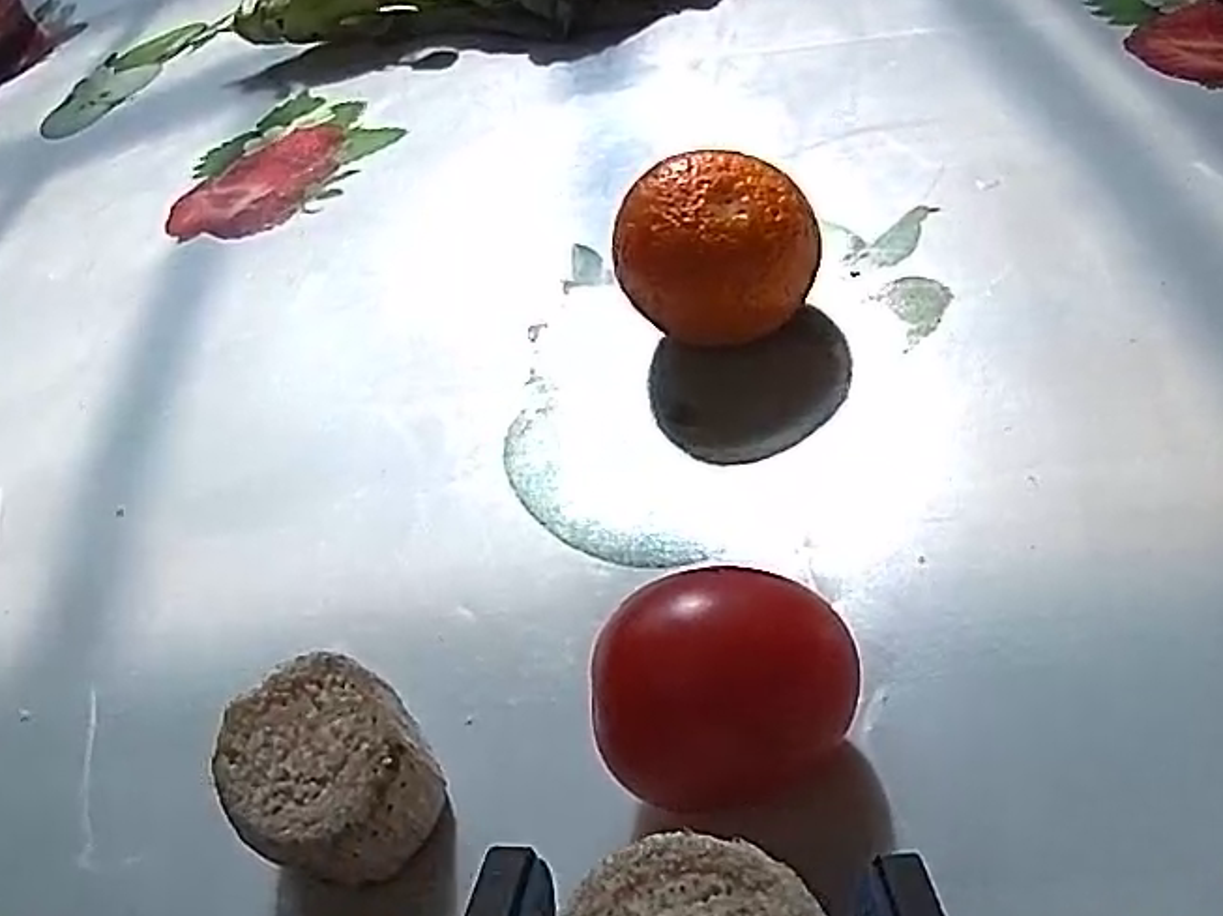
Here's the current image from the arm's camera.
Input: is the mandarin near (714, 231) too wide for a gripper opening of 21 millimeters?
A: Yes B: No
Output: A
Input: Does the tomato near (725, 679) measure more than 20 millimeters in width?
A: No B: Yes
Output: B
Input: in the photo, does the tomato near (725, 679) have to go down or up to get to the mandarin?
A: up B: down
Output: A
